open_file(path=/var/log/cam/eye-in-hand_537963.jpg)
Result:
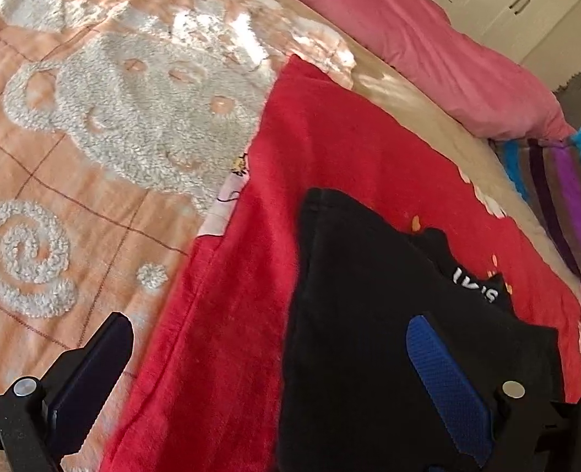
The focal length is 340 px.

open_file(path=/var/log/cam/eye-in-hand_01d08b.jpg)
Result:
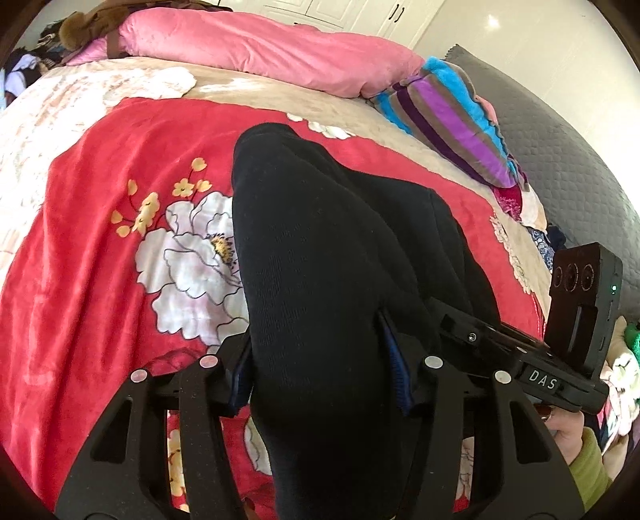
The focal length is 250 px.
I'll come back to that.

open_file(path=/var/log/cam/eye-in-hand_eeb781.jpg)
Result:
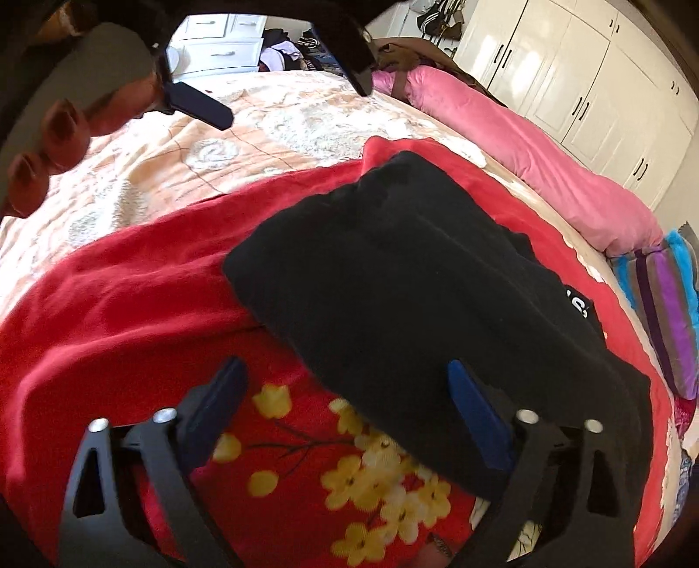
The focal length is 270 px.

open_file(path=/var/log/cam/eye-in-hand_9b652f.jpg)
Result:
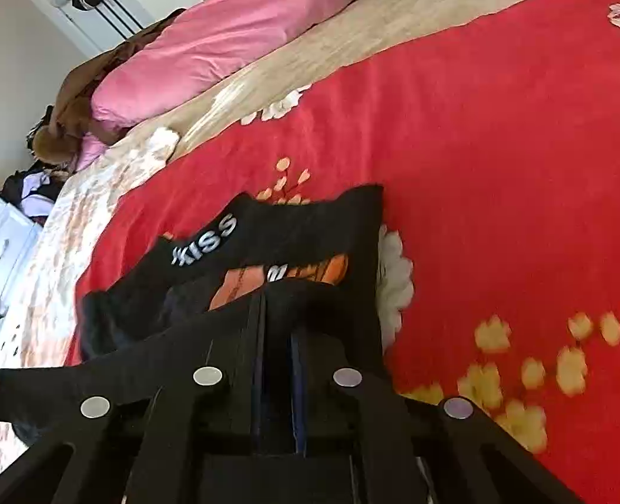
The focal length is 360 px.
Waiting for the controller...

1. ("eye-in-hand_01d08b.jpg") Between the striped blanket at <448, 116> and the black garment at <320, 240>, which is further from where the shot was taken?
The striped blanket
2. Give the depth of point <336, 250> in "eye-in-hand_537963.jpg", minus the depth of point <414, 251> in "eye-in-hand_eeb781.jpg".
6.2 cm
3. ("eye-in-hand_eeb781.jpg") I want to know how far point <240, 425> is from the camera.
9.0 cm
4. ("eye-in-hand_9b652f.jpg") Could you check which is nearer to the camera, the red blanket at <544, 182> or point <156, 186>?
The red blanket at <544, 182>
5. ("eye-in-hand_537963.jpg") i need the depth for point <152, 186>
20.9 cm
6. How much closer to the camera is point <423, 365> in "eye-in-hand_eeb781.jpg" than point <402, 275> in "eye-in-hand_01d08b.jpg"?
2.3 cm
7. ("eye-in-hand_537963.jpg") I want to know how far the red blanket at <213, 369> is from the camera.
16.6 cm
